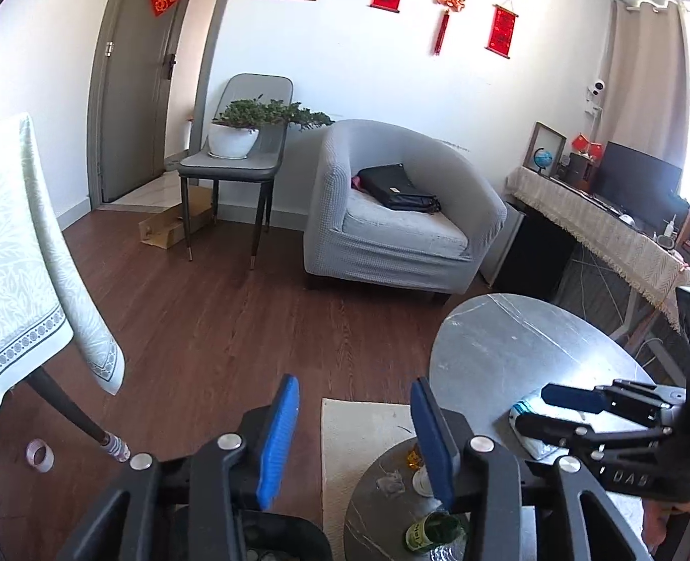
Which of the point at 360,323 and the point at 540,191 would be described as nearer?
the point at 360,323

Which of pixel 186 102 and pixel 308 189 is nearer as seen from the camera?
pixel 308 189

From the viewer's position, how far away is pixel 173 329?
2.934 feet

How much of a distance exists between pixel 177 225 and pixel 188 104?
172.5 cm

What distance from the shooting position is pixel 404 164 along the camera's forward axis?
1400mm

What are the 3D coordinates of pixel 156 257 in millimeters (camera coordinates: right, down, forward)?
(-847, -119, 1210)

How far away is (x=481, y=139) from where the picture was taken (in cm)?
143.4

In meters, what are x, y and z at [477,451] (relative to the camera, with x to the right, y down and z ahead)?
(0.035, 0.044, 0.067)

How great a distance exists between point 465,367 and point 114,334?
3.375ft

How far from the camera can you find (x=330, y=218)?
1.001 m

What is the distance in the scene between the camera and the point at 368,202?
1163 millimetres

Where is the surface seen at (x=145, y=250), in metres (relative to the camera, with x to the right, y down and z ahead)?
(-0.940, -0.161, 1.242)

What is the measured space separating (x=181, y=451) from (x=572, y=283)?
196.1cm

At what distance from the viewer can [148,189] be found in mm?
1867

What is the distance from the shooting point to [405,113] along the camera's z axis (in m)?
1.377

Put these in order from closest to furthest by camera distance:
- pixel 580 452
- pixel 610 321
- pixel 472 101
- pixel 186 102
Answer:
pixel 580 452 → pixel 610 321 → pixel 472 101 → pixel 186 102

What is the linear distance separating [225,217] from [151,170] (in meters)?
1.172

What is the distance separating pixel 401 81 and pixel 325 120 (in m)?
0.455

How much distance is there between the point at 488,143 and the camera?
1.443 m

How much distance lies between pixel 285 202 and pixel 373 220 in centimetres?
72.2

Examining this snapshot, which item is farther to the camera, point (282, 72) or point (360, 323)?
point (282, 72)

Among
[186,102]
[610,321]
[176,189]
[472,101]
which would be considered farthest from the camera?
[186,102]

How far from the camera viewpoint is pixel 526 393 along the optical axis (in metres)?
0.255
